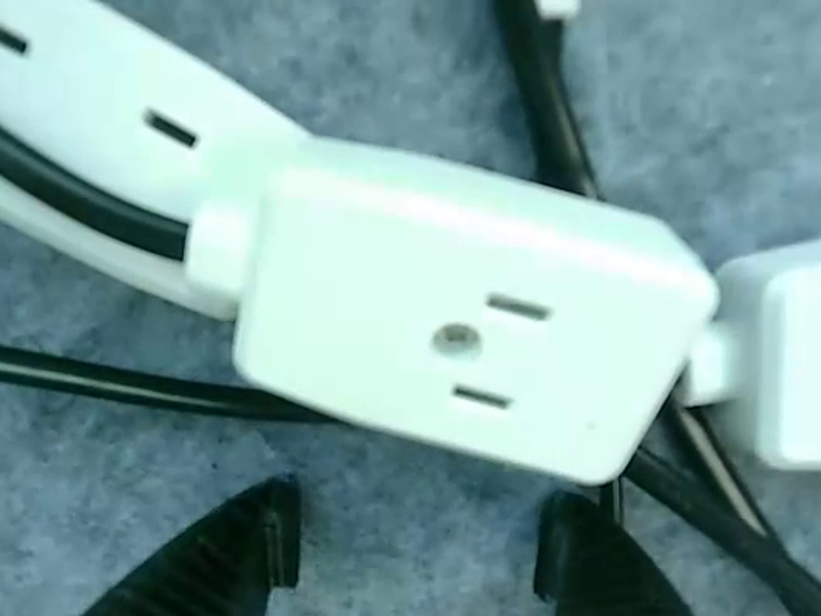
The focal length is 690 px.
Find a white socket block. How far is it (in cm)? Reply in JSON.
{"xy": [459, 334], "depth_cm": 9.0}
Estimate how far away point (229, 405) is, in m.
0.118
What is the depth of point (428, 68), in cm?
11.9
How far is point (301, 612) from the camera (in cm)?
14.2
